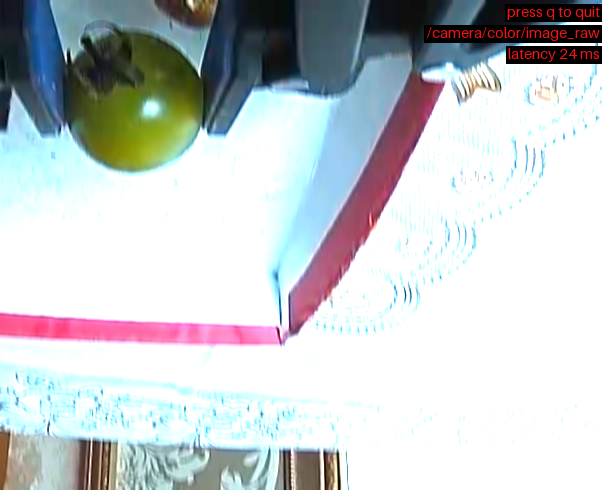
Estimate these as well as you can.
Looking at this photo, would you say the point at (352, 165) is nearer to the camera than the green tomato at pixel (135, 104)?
No
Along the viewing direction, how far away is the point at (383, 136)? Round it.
Roughly 8 in
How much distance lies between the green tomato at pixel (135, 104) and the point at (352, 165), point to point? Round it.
Roughly 4 in
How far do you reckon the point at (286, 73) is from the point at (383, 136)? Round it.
Roughly 4 in
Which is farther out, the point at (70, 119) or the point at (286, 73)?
The point at (70, 119)
